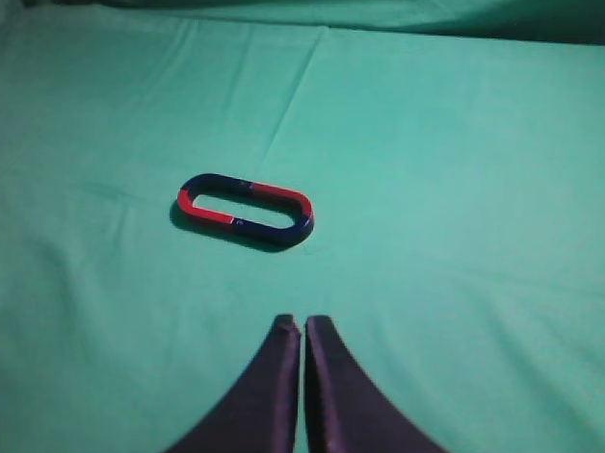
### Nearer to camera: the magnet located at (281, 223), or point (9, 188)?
The magnet located at (281, 223)

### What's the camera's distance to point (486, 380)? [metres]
Approximately 0.400 metres

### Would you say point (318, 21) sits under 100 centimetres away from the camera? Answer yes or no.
Yes

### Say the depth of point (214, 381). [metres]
Approximately 0.424 metres

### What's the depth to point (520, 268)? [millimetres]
Approximately 446 millimetres

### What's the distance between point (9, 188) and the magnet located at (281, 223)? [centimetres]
Approximately 35.2 centimetres

